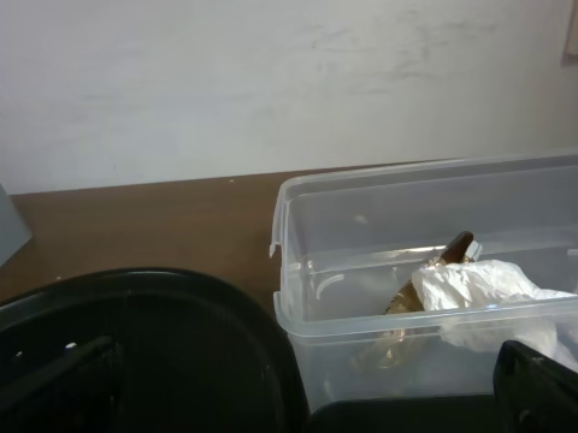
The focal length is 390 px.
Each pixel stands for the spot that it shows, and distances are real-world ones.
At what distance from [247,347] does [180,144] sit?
403 millimetres

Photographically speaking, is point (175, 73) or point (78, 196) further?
point (78, 196)

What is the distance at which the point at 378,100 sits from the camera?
0.572 meters

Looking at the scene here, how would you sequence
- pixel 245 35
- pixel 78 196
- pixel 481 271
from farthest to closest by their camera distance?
pixel 78 196 → pixel 245 35 → pixel 481 271

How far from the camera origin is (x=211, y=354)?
316 mm

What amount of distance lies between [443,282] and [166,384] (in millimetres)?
219

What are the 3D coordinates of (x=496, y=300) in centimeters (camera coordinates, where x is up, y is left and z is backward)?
(-5.4, -13.4, -24.5)

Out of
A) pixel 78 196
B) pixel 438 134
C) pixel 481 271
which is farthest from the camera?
pixel 78 196

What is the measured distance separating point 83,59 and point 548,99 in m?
0.678

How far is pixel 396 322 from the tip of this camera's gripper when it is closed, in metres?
0.107

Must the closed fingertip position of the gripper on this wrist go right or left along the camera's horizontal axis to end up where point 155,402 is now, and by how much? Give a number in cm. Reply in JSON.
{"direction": "left", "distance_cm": 10.0}

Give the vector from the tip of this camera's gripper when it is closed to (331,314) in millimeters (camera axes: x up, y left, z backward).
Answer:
(-51, -33, -243)

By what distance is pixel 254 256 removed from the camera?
438 mm

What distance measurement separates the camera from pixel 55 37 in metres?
0.557

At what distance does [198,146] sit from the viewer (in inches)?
24.59

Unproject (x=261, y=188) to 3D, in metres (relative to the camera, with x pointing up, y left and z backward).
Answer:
(0.042, 0.040, -0.592)

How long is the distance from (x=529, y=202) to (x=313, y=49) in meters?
0.346

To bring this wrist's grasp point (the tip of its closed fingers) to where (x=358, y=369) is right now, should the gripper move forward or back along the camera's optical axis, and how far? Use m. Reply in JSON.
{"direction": "forward", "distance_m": 0.116}

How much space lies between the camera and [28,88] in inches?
23.42

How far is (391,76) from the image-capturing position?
1.819ft

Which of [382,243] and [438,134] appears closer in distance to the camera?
[382,243]

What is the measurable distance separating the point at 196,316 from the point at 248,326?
0.055 m

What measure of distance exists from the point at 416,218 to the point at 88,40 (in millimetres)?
509

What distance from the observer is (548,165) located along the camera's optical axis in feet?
1.123

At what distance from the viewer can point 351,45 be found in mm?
537

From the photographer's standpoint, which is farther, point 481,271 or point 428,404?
point 481,271

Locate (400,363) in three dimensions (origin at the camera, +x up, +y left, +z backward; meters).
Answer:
(-0.080, -0.060, -0.208)
